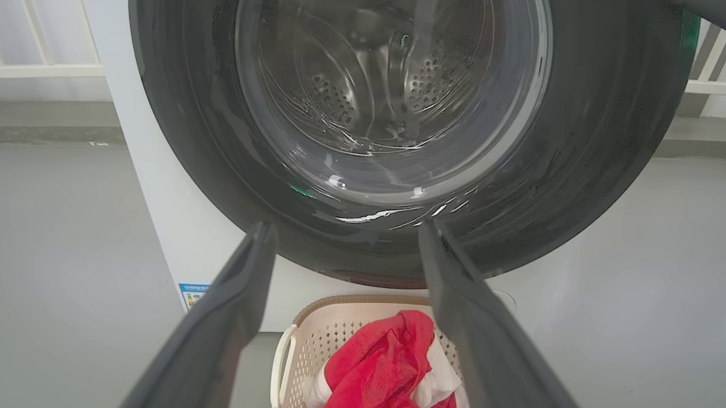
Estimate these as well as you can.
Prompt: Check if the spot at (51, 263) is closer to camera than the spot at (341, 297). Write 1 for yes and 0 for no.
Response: 0

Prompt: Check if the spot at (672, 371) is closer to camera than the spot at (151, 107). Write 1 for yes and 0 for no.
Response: 0

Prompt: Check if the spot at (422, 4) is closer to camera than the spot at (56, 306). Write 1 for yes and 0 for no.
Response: 1

